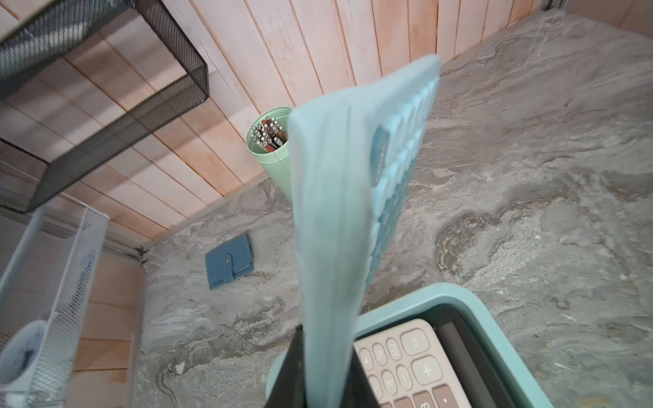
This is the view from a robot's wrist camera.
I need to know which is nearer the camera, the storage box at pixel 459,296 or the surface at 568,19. The storage box at pixel 459,296.
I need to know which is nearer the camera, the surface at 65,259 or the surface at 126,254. The surface at 65,259.
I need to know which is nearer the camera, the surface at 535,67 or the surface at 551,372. The surface at 551,372.
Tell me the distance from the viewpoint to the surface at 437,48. 529 millimeters.
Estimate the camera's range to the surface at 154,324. 482 millimeters.
